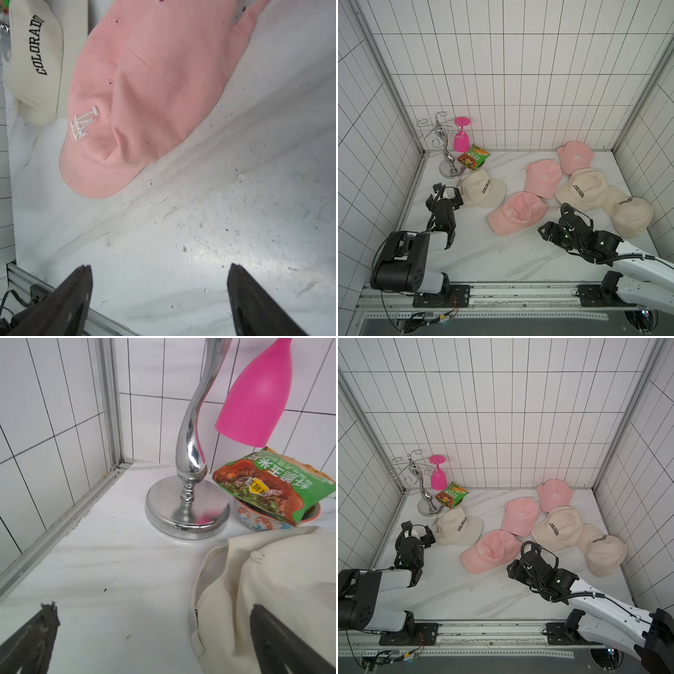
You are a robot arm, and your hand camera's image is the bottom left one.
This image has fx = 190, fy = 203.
The small patterned bowl at pixel column 254, row 521 lies roughly 22.3 cm from the fingertips.
